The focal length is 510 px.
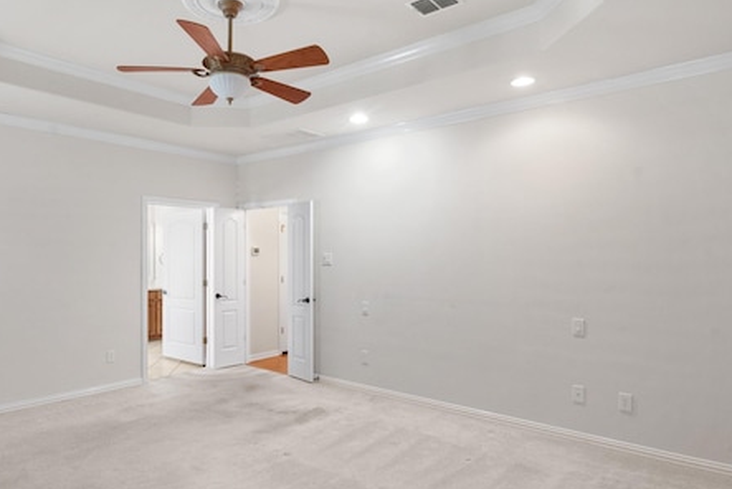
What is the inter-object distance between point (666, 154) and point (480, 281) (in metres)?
1.65

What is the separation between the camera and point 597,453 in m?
3.79

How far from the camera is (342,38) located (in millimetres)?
3812

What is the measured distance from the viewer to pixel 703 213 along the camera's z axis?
3.68 meters

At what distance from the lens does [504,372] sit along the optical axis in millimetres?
4433

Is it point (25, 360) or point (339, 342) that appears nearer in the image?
point (25, 360)

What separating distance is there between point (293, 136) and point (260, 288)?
7.92ft

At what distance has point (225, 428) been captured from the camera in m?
4.05

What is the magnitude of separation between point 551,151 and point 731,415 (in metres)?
2.21

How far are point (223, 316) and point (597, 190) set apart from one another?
4380mm

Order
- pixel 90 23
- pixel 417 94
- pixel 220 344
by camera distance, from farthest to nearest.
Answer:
pixel 220 344
pixel 417 94
pixel 90 23

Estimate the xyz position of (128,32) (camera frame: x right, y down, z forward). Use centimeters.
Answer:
(-169, -150, 351)

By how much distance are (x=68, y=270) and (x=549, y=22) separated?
466cm

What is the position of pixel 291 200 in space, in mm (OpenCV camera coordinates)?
(-900, -513, 5981)

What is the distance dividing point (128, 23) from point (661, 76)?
3707mm

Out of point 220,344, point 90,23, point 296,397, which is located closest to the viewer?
point 90,23

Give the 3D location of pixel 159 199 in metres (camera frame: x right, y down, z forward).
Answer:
(-2.39, -0.52, 5.65)

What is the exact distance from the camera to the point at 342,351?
18.2ft

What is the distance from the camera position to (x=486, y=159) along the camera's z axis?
462 cm

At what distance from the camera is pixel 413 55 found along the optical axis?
4.04 metres

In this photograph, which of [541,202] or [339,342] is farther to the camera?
[339,342]

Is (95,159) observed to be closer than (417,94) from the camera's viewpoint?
No

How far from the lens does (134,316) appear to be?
5345mm
